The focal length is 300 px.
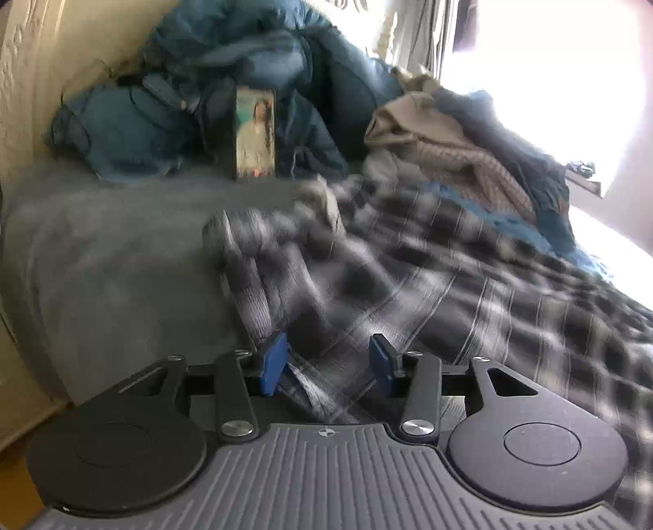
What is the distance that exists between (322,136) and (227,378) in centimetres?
48.0

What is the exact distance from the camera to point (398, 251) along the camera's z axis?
0.884 feet

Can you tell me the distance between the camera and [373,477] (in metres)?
0.047

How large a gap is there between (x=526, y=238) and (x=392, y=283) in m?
0.366

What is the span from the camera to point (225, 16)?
49.2 cm

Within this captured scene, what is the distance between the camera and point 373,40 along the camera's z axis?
131.9 centimetres

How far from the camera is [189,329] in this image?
17.2cm

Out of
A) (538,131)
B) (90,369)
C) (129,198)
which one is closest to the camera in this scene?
(90,369)

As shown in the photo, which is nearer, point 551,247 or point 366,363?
point 366,363

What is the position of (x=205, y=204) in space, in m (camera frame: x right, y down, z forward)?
(-0.133, -0.070, 0.312)

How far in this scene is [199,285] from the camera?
0.655 feet

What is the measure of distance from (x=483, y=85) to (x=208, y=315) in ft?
9.179

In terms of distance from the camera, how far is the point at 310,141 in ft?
1.579

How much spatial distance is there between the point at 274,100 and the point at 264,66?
0.062m

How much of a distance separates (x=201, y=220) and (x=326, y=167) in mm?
282

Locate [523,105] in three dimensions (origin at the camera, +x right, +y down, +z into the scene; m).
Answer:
(1.733, -1.439, 2.022)

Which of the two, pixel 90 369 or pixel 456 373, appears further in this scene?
pixel 90 369

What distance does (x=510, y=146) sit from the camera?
470 mm

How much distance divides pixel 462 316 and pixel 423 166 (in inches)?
14.55

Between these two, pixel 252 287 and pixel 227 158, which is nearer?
pixel 252 287

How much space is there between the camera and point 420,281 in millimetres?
232

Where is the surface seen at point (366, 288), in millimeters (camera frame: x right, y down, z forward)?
(26, 14, 202)

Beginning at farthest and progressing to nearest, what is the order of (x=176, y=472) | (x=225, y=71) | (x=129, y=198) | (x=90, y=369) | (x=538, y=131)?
(x=538, y=131)
(x=225, y=71)
(x=129, y=198)
(x=90, y=369)
(x=176, y=472)
